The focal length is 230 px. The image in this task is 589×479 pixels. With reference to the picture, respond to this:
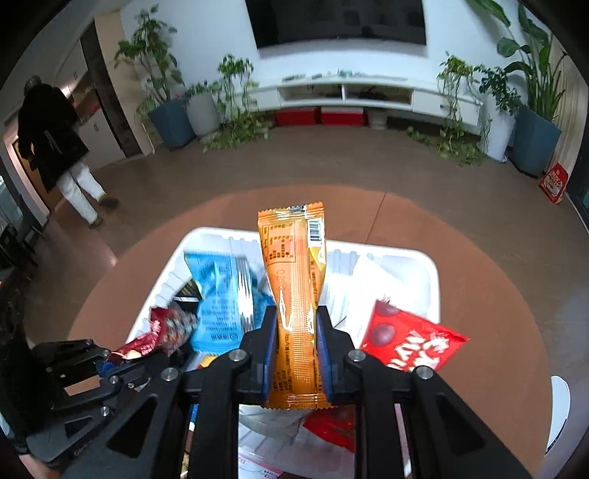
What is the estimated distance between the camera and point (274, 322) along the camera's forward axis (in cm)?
10.2

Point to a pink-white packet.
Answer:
(265, 461)

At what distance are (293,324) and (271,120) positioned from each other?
1977 millimetres

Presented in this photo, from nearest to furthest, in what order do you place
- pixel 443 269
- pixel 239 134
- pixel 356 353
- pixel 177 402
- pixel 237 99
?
pixel 177 402
pixel 356 353
pixel 443 269
pixel 237 99
pixel 239 134

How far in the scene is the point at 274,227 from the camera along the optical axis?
5.41 inches

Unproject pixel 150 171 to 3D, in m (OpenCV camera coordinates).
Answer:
(-1.479, -0.867, 1.834)

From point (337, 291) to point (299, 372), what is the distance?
113mm

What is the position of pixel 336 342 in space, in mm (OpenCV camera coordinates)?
(17, 36, 89)

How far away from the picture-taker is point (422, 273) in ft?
0.573

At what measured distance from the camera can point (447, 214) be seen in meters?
0.885

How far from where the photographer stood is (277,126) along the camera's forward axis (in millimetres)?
1749

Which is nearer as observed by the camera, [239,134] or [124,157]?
[239,134]

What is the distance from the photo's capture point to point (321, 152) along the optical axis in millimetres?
1351

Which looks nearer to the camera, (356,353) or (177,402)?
(177,402)

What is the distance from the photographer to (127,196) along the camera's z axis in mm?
1623

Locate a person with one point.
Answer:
[55,147]

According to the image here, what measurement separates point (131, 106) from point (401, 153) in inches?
112.81

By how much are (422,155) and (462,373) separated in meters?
1.468

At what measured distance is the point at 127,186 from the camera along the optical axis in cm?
176.6

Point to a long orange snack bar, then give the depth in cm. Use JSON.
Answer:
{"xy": [294, 280], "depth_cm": 12.0}
